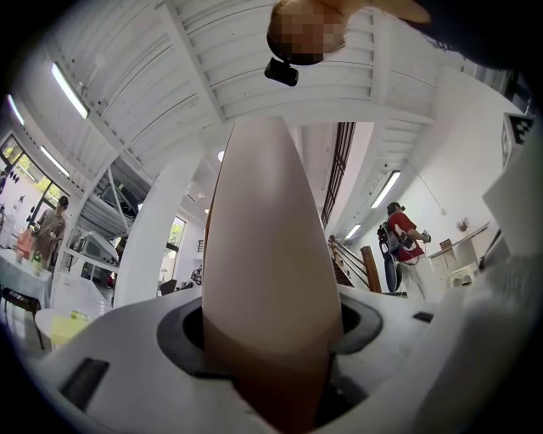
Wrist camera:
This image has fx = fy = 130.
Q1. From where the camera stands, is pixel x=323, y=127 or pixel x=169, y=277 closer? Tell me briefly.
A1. Pixel x=323, y=127, by the look of it.

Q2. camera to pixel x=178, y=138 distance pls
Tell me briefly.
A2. I'd estimate 1.53 m.

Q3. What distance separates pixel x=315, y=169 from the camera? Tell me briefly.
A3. Maybe 6.35 m.

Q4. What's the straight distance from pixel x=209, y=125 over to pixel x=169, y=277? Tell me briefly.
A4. Just about 7.15 m.

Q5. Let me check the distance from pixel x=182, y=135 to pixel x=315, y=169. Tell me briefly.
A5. I get 6.19 m.

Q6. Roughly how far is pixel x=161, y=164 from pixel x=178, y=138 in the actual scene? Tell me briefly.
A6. It comes to 0.50 m.

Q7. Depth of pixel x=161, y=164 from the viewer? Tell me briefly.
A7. Looks like 1.59 m.

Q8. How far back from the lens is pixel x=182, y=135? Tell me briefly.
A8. Looks like 1.50 m.

